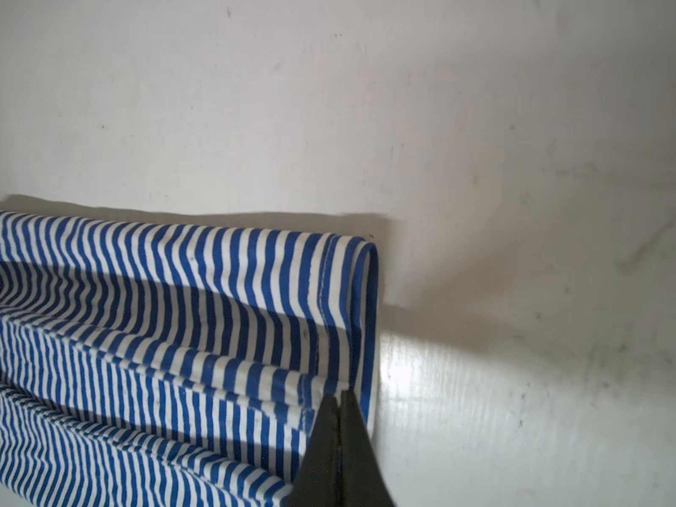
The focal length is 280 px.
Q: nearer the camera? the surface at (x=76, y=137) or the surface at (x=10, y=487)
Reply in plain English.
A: Should be the surface at (x=76, y=137).
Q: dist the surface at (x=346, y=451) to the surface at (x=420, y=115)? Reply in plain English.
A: ~10.3 centimeters
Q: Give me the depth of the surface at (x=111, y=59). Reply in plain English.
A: It's roughly 14.5 centimeters from the lens.
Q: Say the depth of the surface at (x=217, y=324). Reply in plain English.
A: Looks like 14.3 centimeters.
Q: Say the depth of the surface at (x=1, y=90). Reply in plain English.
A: Somewhere near 17.6 centimeters.
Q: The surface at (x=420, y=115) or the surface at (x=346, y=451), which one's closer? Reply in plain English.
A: The surface at (x=346, y=451), I think.
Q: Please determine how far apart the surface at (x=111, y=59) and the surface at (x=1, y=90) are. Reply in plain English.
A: Roughly 9.9 centimeters.
